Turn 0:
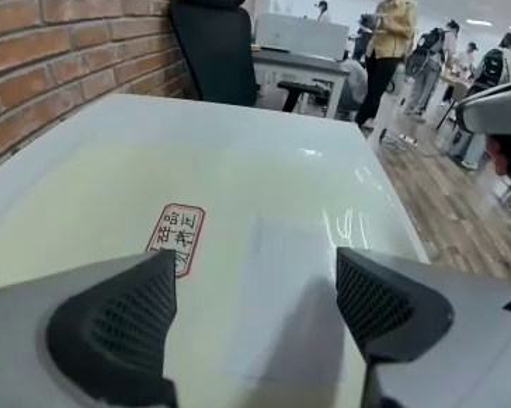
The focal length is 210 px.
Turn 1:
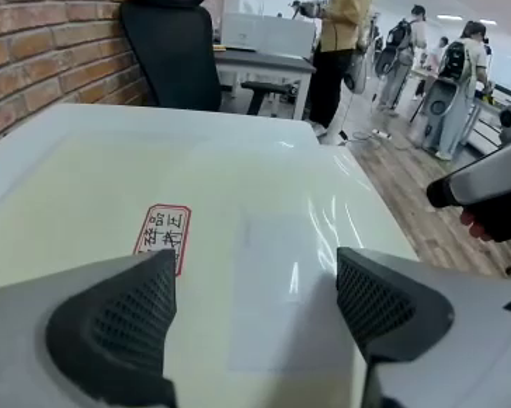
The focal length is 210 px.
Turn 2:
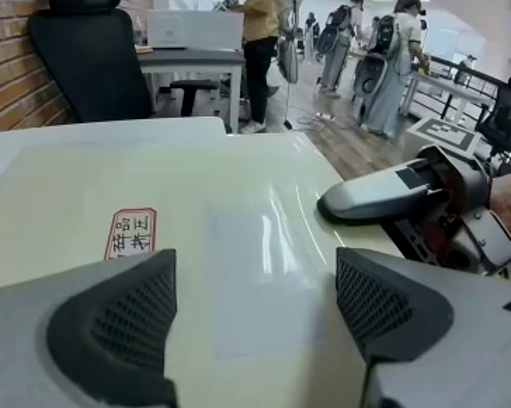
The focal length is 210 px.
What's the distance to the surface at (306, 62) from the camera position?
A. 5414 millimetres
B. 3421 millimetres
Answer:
B. 3421 millimetres
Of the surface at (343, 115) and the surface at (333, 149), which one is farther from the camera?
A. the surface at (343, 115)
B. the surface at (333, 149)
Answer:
A. the surface at (343, 115)
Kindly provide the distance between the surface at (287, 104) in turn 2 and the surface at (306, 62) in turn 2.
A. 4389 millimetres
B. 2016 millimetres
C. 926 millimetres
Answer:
B. 2016 millimetres
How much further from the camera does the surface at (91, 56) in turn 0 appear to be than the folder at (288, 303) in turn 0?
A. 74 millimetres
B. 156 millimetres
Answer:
B. 156 millimetres
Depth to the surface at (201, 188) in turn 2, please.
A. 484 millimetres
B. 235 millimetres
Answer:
B. 235 millimetres
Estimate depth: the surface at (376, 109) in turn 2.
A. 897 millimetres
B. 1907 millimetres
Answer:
B. 1907 millimetres
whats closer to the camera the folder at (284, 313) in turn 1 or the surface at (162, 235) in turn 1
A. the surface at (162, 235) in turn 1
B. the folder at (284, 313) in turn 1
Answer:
B. the folder at (284, 313) in turn 1
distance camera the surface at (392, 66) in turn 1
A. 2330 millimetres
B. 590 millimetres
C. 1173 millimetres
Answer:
A. 2330 millimetres
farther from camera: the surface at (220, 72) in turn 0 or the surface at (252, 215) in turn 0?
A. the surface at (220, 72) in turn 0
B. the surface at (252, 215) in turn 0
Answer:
A. the surface at (220, 72) in turn 0
